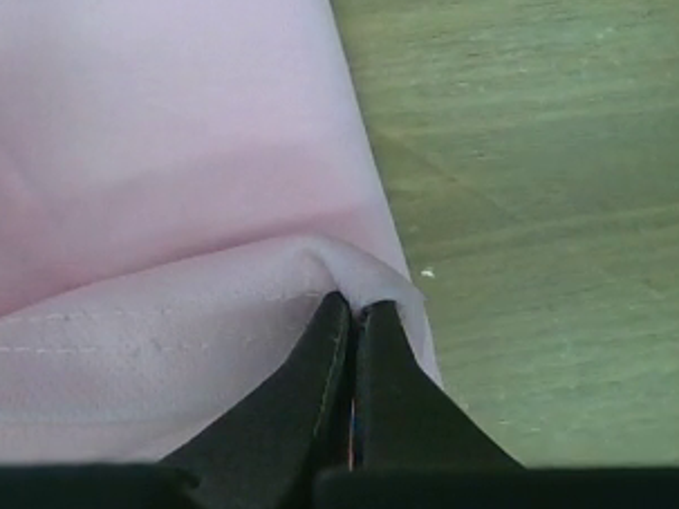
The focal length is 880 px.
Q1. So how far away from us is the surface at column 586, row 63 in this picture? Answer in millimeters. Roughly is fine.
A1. 201 mm.

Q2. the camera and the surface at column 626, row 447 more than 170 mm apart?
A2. Yep.

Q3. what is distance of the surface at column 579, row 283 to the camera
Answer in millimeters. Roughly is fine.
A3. 210 mm.

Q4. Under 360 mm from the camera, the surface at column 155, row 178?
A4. Yep.

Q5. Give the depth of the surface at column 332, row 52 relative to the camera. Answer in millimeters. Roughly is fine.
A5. 187 mm.

